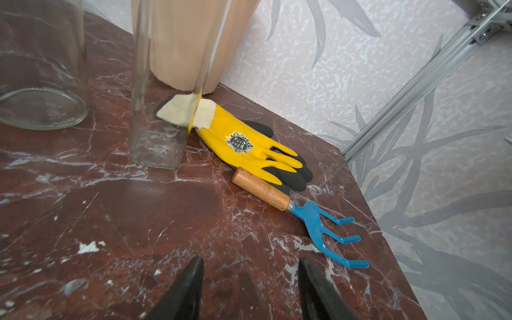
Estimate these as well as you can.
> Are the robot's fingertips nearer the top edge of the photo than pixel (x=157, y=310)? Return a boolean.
true
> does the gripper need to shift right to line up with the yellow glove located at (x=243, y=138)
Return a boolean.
false
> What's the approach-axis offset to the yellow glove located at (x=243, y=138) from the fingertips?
0.21 meters
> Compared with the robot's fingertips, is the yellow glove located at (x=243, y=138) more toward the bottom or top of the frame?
top
